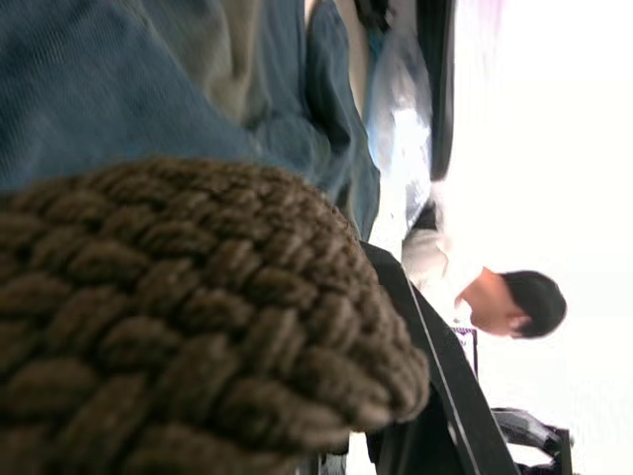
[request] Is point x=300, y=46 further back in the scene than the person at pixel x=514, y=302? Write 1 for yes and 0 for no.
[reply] 0
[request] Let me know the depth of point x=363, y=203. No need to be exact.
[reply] approximately 41 cm
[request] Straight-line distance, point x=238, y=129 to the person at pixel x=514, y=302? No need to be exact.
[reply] approximately 98 cm
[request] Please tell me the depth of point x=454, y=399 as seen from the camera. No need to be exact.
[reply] approximately 6 cm
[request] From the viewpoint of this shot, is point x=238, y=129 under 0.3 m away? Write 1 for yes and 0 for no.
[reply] 1
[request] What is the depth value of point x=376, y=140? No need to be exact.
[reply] approximately 46 cm
